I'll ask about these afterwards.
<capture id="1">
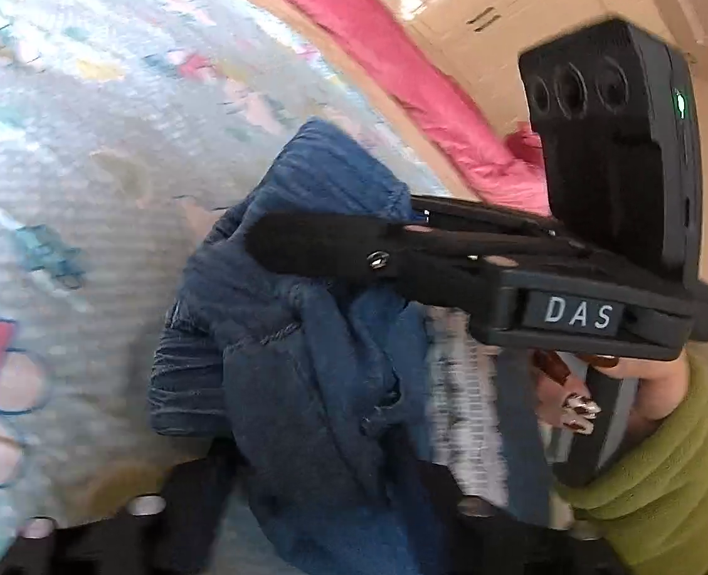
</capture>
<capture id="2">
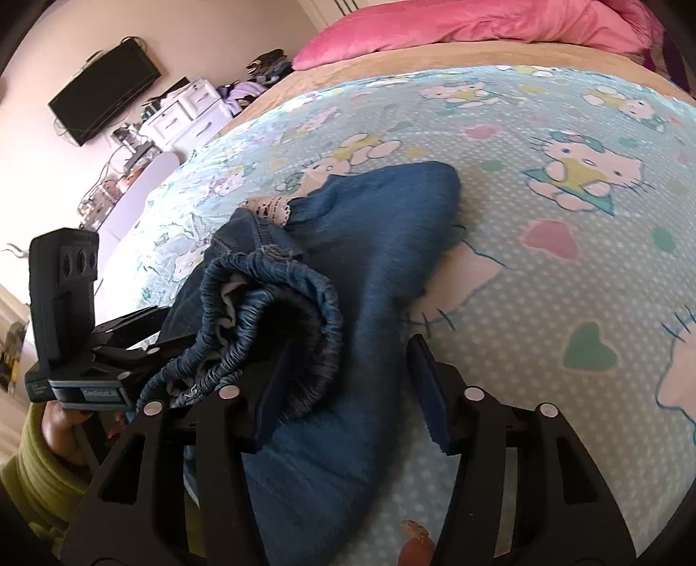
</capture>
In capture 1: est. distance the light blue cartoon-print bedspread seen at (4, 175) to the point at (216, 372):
110 millimetres.
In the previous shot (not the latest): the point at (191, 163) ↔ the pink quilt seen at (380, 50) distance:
823 millimetres.
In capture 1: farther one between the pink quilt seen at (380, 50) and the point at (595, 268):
The pink quilt seen at (380, 50).
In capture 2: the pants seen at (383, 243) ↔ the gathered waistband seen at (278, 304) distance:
59 millimetres.
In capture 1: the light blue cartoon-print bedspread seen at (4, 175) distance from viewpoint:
91 millimetres.
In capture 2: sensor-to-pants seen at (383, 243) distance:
132 millimetres.
